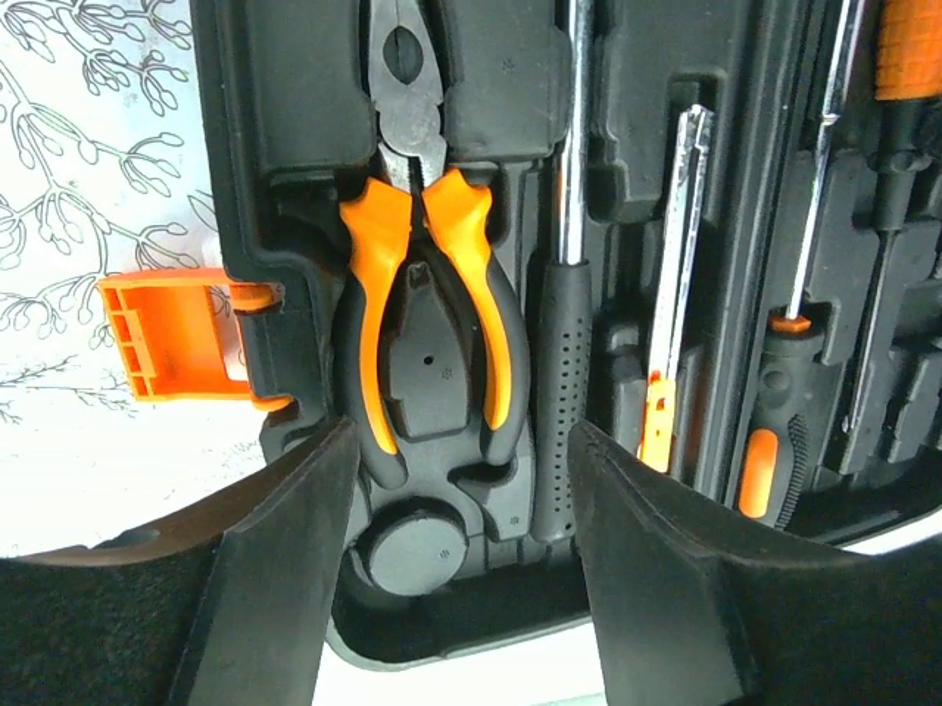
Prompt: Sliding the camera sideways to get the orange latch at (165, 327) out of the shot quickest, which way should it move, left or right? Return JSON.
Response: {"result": "right"}

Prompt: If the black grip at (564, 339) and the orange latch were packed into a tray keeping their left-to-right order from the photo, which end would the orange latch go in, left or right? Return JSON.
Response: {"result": "left"}

